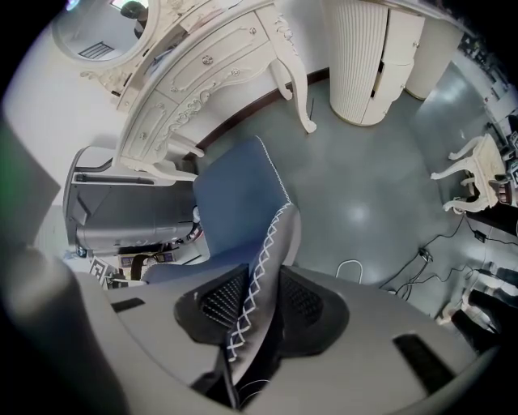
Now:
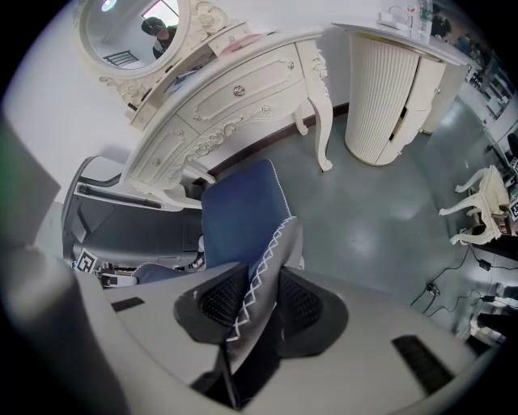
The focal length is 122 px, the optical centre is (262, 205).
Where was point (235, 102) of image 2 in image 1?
[206, 70]
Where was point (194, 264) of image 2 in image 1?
[191, 235]
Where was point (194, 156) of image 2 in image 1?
[176, 126]
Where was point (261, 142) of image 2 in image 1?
[245, 110]
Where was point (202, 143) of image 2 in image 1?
[182, 111]
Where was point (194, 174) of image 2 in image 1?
[183, 150]
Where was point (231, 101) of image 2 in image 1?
[202, 70]
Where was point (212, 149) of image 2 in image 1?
[192, 116]
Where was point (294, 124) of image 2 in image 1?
[277, 89]
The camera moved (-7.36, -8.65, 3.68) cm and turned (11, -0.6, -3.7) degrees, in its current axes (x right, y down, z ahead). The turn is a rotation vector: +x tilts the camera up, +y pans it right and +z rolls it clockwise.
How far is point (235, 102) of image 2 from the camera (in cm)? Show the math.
In image 1: (206, 70)
Lens distortion: too large to triangulate
Depth by eye ≈ 30.7 cm
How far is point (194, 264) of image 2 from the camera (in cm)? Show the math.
In image 1: (191, 235)
Lens distortion: too large to triangulate
Depth by eye ≈ 91.2 cm
